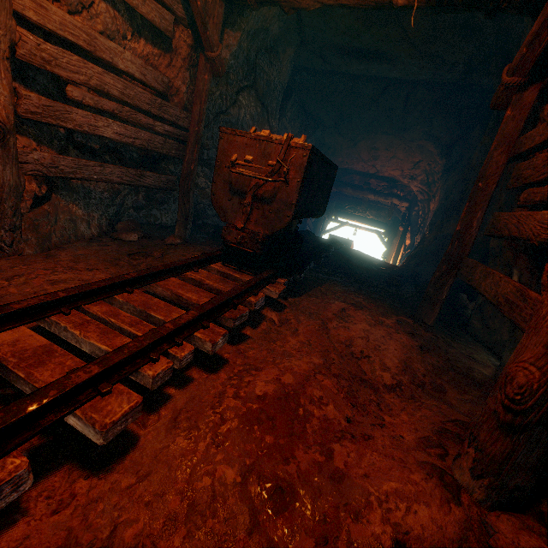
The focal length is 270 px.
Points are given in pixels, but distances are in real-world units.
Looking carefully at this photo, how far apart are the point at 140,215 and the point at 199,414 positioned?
4.61m

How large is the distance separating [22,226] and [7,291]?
3.26ft

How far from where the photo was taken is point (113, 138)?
3518 mm

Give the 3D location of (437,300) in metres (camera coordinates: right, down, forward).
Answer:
(2.11, 0.34, 3.54)

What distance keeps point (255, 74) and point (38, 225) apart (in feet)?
18.1

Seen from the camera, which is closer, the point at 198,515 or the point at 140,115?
the point at 198,515

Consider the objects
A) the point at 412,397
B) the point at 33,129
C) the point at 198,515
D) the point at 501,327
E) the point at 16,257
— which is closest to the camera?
the point at 198,515

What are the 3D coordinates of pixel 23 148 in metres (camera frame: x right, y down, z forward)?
(-2.58, -1.29, 2.83)

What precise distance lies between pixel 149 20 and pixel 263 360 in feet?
14.2

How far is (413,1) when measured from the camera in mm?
3227

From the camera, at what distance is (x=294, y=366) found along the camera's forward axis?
2.10 meters

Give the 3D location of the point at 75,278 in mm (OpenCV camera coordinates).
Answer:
(-1865, 44, 2578)

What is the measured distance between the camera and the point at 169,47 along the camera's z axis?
13.3ft

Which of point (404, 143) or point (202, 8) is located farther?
point (404, 143)

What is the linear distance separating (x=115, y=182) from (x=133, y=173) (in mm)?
312

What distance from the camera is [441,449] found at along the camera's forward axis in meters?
1.53

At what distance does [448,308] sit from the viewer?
14.8 ft

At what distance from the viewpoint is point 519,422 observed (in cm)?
111

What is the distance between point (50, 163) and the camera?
297 cm

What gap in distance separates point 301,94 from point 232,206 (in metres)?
7.37

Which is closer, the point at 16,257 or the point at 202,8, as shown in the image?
the point at 16,257

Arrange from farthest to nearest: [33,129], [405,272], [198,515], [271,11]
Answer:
[405,272], [271,11], [33,129], [198,515]

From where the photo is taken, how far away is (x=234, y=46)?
192 inches
